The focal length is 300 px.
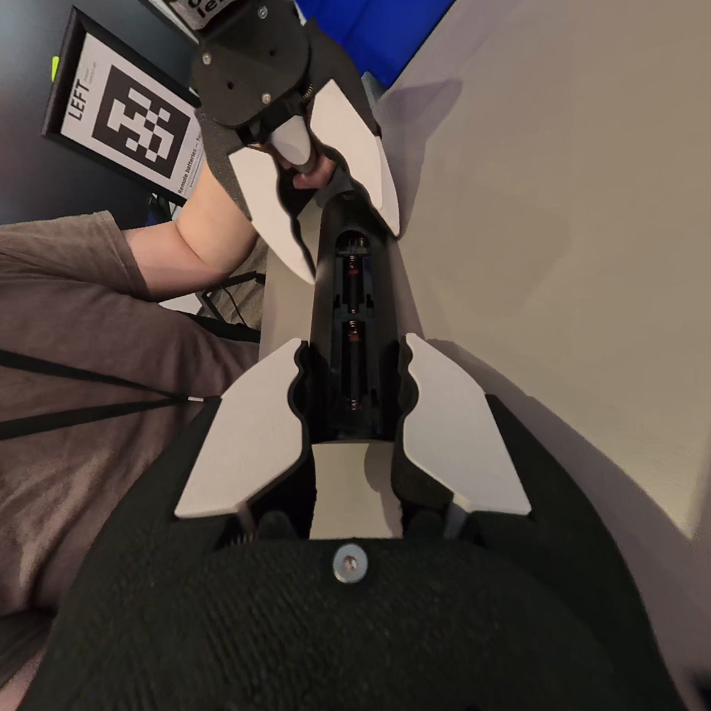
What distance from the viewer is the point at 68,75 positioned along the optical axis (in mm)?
593

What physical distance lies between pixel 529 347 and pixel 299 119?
200mm

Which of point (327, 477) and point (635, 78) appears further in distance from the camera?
point (327, 477)

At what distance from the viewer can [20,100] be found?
1.001 m

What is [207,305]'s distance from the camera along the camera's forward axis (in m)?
2.138

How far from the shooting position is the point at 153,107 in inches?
26.50

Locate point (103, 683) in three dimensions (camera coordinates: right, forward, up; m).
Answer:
(-0.033, 0.039, -0.042)

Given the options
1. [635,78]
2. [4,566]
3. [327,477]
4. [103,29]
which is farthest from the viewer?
[103,29]

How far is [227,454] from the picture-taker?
74 mm

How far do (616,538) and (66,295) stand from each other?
18.31 inches

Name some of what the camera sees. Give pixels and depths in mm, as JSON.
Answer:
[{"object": "long black plastic remote", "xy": [348, 307], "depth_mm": 138}, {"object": "grey bench", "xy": [558, 192], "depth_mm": 124}]

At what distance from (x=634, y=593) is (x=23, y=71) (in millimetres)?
1728

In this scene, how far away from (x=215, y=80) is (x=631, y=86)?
206mm

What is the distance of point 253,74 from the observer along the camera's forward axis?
0.173 meters

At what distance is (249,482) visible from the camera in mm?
67

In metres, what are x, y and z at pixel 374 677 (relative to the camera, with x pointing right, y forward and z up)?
(0.002, 0.039, -0.042)

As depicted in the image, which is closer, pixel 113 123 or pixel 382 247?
pixel 382 247

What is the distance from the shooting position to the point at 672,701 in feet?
0.131
